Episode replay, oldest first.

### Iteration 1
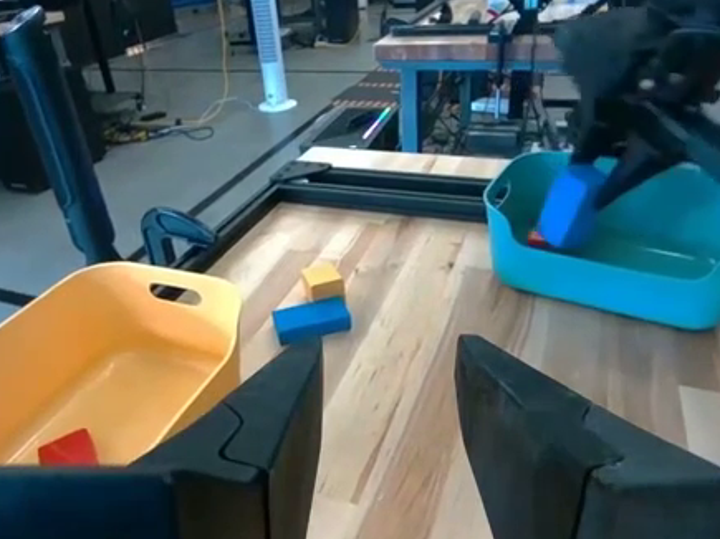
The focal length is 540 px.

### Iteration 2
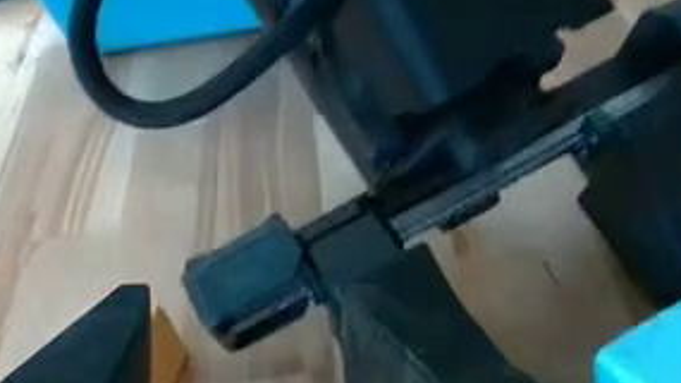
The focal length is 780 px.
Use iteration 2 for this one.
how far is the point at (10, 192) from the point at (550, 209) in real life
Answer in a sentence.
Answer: The 3D distance between the point at (550, 209) and the point at (10, 192) comes to 24 cm.
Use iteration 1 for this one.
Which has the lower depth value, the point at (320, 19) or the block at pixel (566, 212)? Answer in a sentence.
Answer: Between the point at (320, 19) and the block at pixel (566, 212), the one closer to the camera is the block at pixel (566, 212).

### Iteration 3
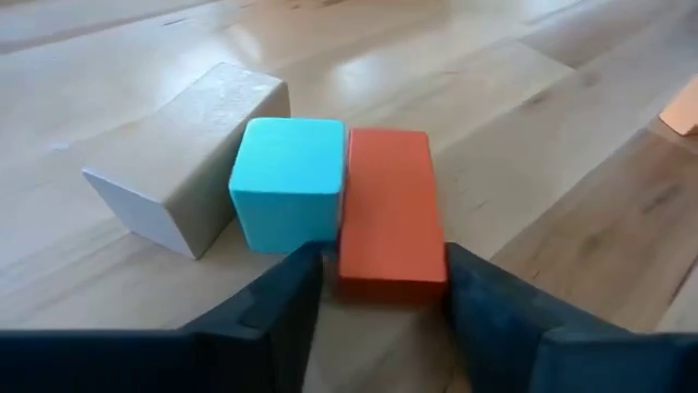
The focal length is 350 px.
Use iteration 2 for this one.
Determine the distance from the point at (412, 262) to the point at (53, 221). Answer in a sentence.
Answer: The direct distance between the point at (412, 262) and the point at (53, 221) works out to 19 cm.
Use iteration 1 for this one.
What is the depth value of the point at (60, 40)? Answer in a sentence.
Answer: Relative to the camera, the point at (60, 40) sits at a depth of 346 cm.
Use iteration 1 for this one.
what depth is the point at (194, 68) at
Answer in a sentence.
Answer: The range from the camera to the point at (194, 68) is 499 cm.
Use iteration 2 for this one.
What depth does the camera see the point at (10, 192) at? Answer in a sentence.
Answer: The picture puts the point at (10, 192) at a depth of 36 cm.
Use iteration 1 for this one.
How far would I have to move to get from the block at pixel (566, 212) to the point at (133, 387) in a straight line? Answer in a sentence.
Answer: Going straight from the block at pixel (566, 212) to the point at (133, 387) covers 36 cm.
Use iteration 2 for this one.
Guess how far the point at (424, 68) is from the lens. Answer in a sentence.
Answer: The distance between the lens and the point at (424, 68) is 18 cm.
